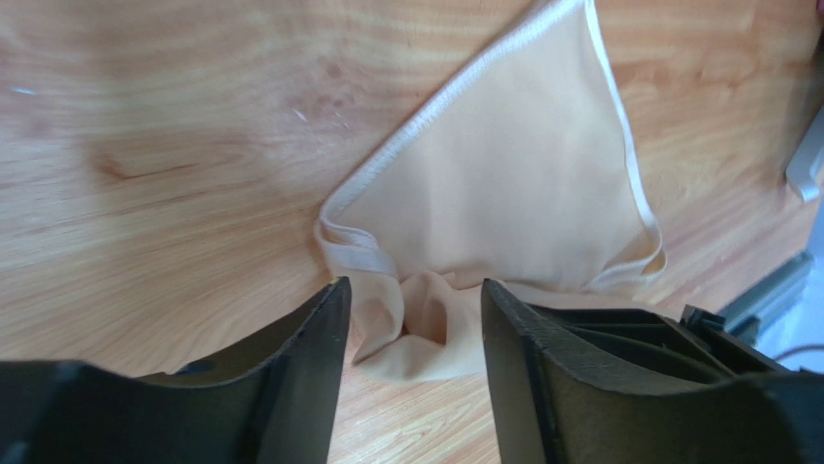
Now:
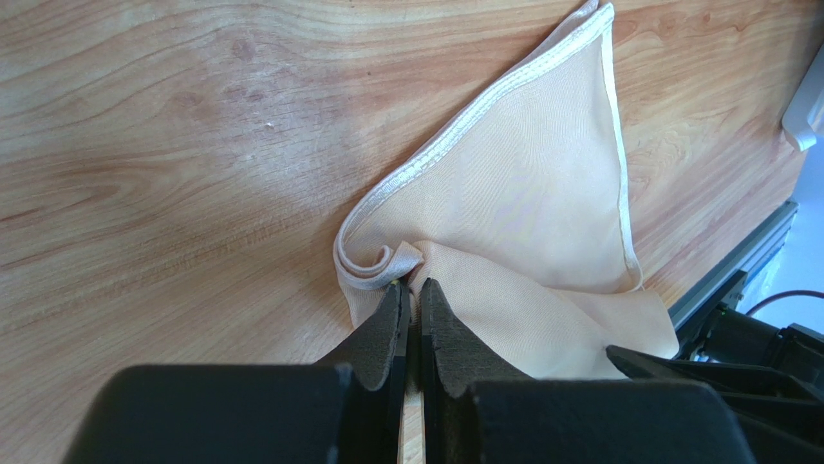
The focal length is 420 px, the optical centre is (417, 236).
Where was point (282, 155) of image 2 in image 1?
[349, 148]
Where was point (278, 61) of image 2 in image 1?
[354, 80]
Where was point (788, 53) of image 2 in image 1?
[785, 111]
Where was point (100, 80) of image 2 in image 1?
[243, 83]
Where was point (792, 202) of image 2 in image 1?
[807, 255]
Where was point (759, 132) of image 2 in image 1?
[762, 180]
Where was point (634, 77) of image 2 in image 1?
[633, 117]
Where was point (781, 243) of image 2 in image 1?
[798, 297]
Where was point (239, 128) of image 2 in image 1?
[322, 124]
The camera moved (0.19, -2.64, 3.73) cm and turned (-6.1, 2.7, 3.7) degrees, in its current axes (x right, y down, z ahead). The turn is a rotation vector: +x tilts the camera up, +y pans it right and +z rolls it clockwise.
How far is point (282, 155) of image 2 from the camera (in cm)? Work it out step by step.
In image 1: (349, 148)
Lens distortion: small
Without the rotation = (349, 148) rotated by (6.1, -2.7, -3.7) degrees = (319, 105)
Disparity in y = 105 - 155 = -50 px
Pixels from centre = 105 - 236 = -131 px
Depth = (focal length * move down - pixels from centre * move ahead) / disparity = (420 * (-2.64) - (-131) * 3.73) / (-50) = (-1108.8 - (-488.63)) / (-50) = -620.17 / (-50) = 12.4 cm
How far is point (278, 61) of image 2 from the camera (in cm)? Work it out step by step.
In image 1: (354, 80)
Lens distortion: small
Without the rotation = (354, 80) rotated by (6.1, -2.7, -3.7) degrees = (318, 31)
Disparity in x = 318 - 278 = 40 px
Pixels from centre = 318 - 417 = -99 px
Depth = (focal length * move right - pixels from centre * move ahead) / disparity = (420 * 0.19 - (-99) * 3.73) / 40 = (79.8 - (-369.27)) / 40 = 449.07 / 40 = 11.2 cm
